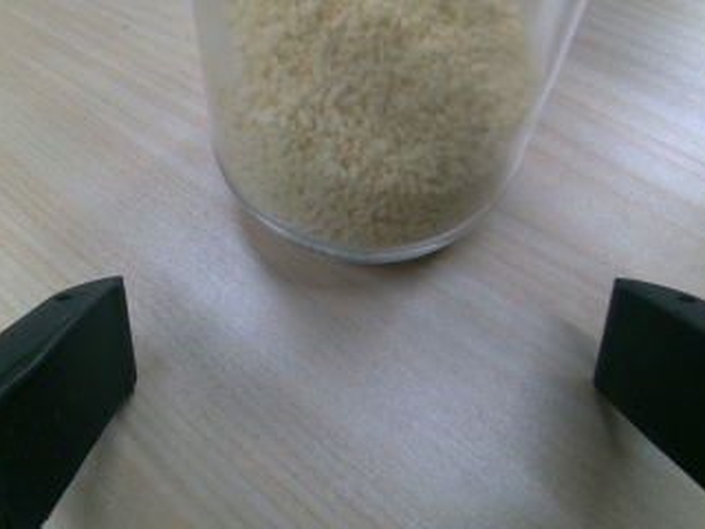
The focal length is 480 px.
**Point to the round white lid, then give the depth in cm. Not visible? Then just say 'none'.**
none

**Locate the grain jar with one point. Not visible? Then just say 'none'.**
(373, 122)

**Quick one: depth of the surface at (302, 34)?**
6.4 centimetres

